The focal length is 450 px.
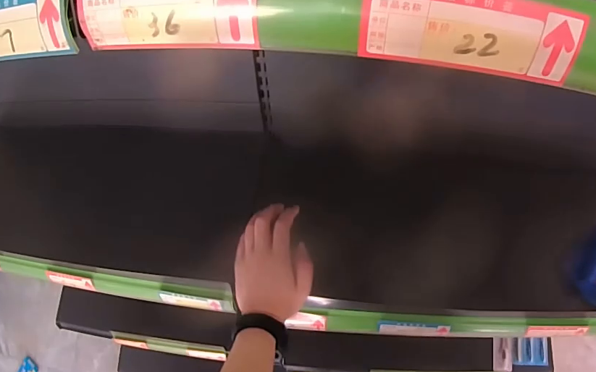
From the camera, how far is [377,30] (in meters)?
0.168

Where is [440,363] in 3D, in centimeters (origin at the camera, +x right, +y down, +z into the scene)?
(28.0, 36.9, 83.4)

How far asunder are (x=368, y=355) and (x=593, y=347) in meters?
1.011

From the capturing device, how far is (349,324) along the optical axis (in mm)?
511

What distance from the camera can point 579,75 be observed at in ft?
0.522

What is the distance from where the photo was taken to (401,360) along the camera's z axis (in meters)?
0.845

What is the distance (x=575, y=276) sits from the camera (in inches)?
18.74

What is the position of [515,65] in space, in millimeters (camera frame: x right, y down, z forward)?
(87, -52, 165)

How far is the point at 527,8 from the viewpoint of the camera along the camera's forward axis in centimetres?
14.6

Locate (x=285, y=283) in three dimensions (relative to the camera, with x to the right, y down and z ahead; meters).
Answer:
(-0.017, 0.106, 0.488)

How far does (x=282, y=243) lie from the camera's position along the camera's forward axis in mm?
491

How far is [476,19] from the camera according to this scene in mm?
154

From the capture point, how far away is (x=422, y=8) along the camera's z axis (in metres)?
0.156
